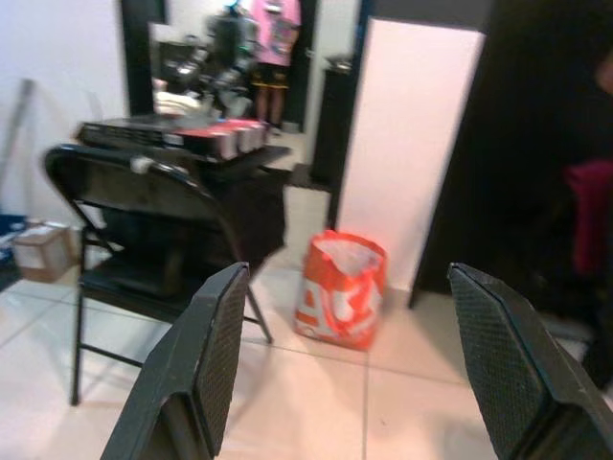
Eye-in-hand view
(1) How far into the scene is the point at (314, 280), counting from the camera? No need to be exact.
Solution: 1.20 m.
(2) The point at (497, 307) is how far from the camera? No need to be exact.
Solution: 0.08 m.
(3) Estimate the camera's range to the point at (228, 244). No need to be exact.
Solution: 0.79 m.
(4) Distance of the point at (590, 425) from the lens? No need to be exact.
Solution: 0.06 m.
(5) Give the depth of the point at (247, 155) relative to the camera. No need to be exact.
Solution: 0.87 m.
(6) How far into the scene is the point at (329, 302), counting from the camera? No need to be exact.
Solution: 1.17 m.
